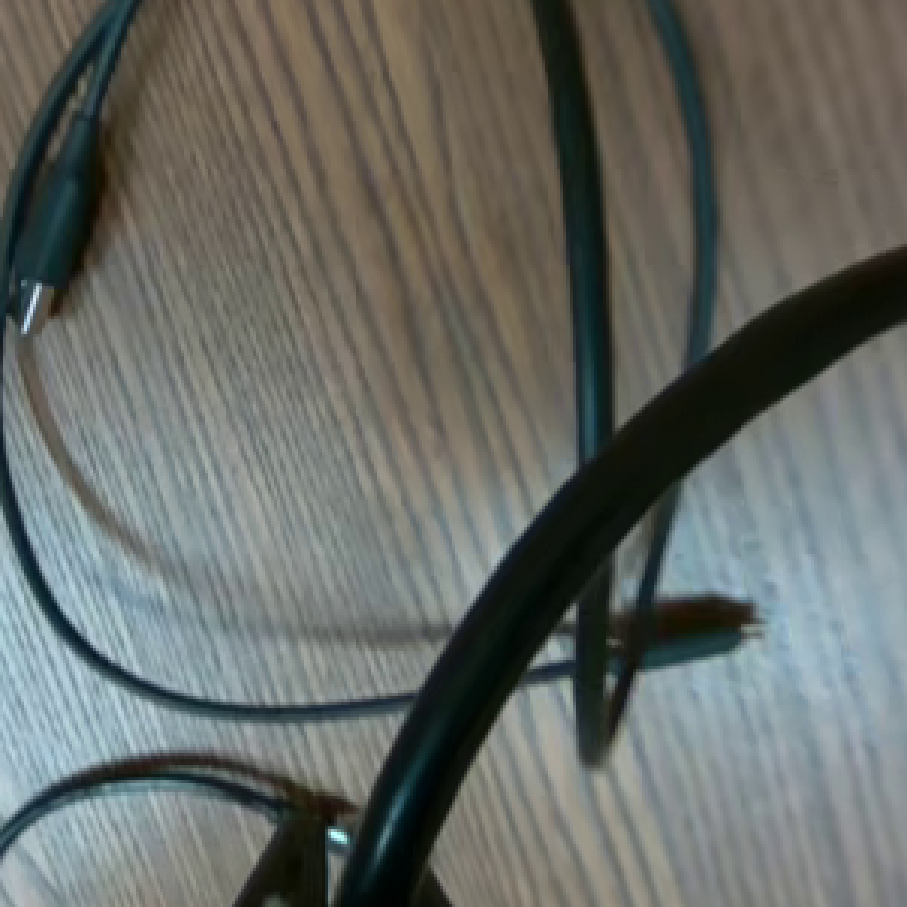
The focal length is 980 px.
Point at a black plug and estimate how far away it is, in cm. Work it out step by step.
Location: (58, 221)
Endpoints: (21, 323), (97, 119)
Apparent size = sqrt((97 - 21)**2 + (323 - 119)**2) = 218 px
Actual size ~ 4.9 cm
Depth = focal length * actual size / apparent size = 980 * 4.9 / 218 = 22.0 cm
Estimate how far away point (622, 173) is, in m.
0.204
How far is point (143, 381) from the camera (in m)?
0.232
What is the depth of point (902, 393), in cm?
20.6
